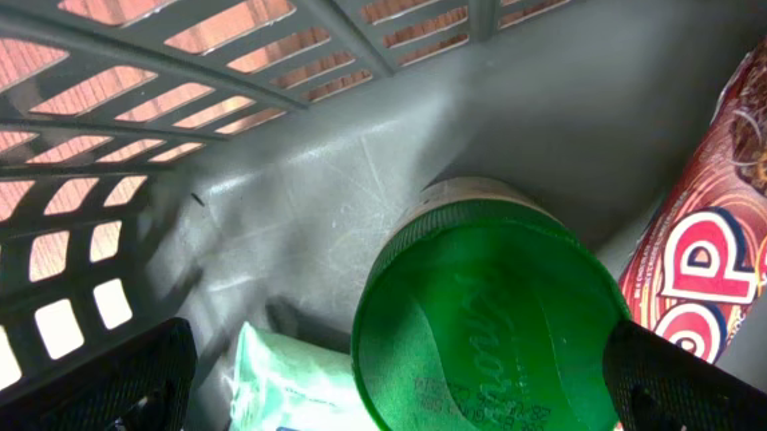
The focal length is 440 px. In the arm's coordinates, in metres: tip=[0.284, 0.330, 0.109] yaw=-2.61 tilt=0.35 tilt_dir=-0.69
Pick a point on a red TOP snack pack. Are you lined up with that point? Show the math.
Red TOP snack pack: at (719, 237)
Going straight down, the gripper lands at: (396, 330)
Offset right in the image ≈ 0.107 m
Offset up in the image ≈ 0.012 m
Image right, in the arm's axes = (cos(yaw), sin(yaw)) = (cos(-2.61), sin(-2.61)) = (-0.862, -0.507)
Image up, in the arm's axes = (-sin(yaw), cos(yaw)) = (0.507, -0.862)
Move = offset right · image right + offset up · image up = 0.107 · (-0.862, -0.507) + 0.012 · (0.507, -0.862) = (-0.086, -0.065) m
Goal = tip + move = (0.284, 0.330) + (-0.086, -0.065) = (0.198, 0.265) m
Distance to move = √((-0.086)² + (-0.065)²) = 0.108 m
Lined up (within 0.02 m)? 0.108 ≥ 0.02, so no
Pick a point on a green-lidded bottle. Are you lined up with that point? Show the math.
Green-lidded bottle: at (493, 308)
Going straight down, the gripper lands at: (396, 330)
Offset right in the image ≈ 0.022 m
Offset up in the image ≈ 0.007 m
Image right, in the arm's axes = (cos(yaw), sin(yaw)) = (cos(-2.61), sin(-2.61)) = (-0.862, -0.507)
Image up, in the arm's axes = (-sin(yaw), cos(yaw)) = (0.507, -0.862)
Move = offset right · image right + offset up · image up = 0.022 · (-0.862, -0.507) + 0.007 · (0.507, -0.862) = (-0.015, -0.017) m
Goal = tip + move = (0.284, 0.330) + (-0.015, -0.017) = (0.269, 0.313) m
Distance to move = √((-0.015)² + (-0.017)²) = 0.023 m
Lined up (within 0.02 m)? 0.023 ≥ 0.02, so no
